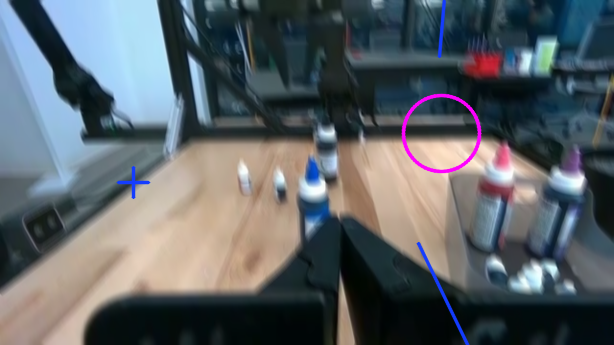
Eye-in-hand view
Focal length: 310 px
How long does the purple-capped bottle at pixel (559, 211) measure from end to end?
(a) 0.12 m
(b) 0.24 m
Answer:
a
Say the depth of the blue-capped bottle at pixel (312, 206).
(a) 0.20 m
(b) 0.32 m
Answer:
b
